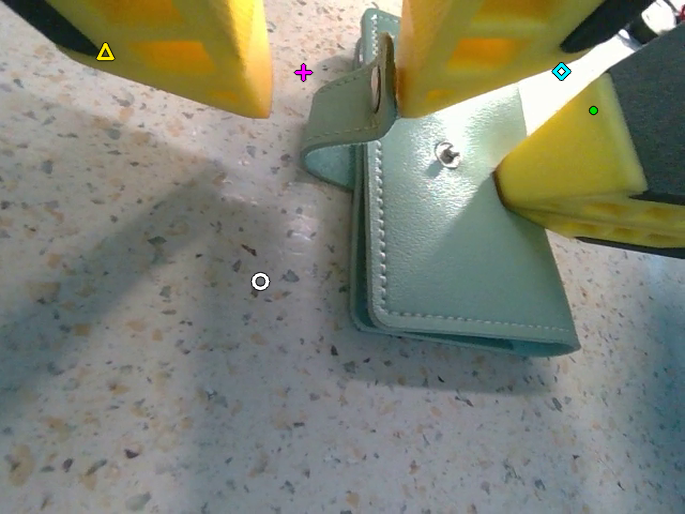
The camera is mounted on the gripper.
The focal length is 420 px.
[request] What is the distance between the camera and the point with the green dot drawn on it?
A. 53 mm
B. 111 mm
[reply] B
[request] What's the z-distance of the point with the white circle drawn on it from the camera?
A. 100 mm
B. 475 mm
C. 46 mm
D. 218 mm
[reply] A
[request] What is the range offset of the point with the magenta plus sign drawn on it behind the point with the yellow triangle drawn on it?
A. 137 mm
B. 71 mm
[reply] B
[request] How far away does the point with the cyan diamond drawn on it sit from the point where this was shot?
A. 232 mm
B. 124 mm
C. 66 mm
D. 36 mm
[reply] A
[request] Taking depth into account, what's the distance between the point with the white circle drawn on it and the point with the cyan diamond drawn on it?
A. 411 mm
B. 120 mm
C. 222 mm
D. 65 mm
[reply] C
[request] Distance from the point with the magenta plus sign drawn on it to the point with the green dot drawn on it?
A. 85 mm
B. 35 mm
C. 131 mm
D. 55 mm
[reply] A
